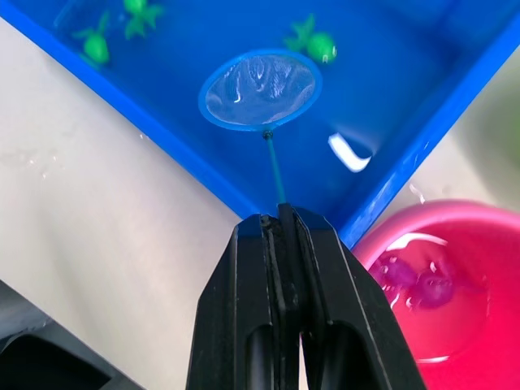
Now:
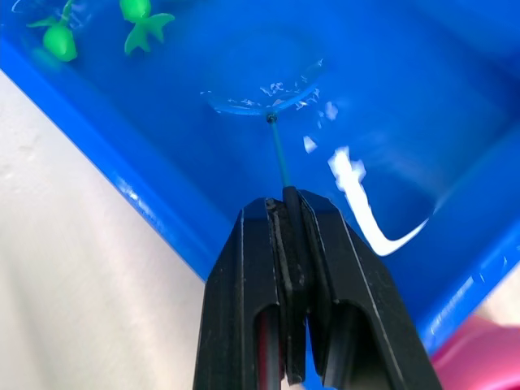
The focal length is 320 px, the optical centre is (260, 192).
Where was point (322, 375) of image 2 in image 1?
on the gripper
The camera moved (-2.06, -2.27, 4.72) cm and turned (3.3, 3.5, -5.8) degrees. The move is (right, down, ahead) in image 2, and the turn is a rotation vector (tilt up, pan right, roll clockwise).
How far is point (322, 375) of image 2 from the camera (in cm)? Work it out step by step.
Match in image 1: it moves with the camera, so can't triangulate
Estimated depth ≈ 6.3 cm
